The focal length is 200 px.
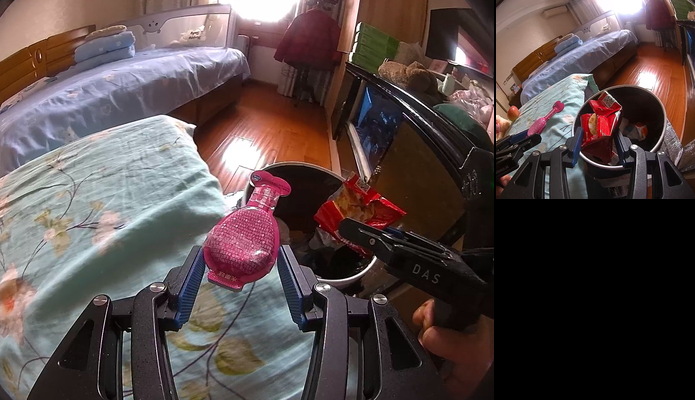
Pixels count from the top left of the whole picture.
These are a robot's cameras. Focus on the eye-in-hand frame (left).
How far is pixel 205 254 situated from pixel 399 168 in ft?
1.627

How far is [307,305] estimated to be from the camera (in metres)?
0.071

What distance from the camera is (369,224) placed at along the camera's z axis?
15.9cm

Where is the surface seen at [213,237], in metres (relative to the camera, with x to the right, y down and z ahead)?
(-0.020, 0.023, 0.118)

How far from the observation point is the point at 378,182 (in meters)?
0.481

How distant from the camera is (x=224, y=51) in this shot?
1.155 metres

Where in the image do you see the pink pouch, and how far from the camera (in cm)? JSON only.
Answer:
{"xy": [244, 242], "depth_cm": 11.6}

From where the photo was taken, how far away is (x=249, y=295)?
143 mm

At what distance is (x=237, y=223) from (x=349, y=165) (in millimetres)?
856

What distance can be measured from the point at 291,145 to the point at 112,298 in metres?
1.322

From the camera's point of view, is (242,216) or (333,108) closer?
(242,216)

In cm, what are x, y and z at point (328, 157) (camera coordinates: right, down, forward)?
(56.4, -29.6, 127.8)

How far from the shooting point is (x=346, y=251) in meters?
0.269

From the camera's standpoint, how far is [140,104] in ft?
1.892

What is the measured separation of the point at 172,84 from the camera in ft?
2.310

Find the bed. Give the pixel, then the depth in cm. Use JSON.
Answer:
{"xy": [96, 188], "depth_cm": 20.3}

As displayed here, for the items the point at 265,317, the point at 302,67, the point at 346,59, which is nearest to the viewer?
the point at 265,317

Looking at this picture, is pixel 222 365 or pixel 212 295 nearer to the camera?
pixel 222 365

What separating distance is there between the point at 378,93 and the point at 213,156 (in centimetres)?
90.4
